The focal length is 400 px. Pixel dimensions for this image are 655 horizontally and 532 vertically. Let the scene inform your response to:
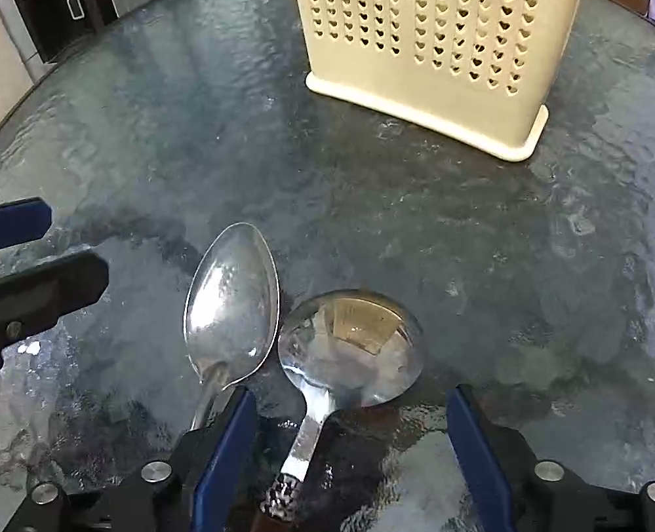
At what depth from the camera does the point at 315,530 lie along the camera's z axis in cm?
10.7

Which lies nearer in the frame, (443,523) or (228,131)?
(443,523)

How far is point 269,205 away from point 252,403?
0.10m

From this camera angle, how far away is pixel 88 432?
0.423 feet

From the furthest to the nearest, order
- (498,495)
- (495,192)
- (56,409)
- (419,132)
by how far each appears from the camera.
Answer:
(419,132), (495,192), (56,409), (498,495)

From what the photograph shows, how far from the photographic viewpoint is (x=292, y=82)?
231 mm

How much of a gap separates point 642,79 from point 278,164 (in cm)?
30.0

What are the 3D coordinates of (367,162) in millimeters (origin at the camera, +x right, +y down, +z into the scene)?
(18, -49, 186)

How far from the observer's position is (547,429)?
0.12 m

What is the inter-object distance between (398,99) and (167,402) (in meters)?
0.18

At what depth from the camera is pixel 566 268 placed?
14.7cm

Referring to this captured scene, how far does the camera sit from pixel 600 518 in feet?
0.18

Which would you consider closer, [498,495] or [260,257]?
[498,495]

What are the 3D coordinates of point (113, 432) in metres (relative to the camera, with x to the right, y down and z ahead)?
(-0.082, 0.061, 0.129)

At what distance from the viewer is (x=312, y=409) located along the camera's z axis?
124mm

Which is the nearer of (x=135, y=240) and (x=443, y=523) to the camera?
(x=443, y=523)

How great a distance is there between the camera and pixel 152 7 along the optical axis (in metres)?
0.37

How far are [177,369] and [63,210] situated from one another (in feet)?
0.43

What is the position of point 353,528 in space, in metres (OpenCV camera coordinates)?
(0.007, 0.081, 0.106)

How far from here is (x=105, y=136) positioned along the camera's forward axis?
0.23m

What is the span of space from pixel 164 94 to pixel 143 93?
0.02 metres

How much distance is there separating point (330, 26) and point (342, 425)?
0.18 meters

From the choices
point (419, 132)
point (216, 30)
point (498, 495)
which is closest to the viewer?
point (498, 495)
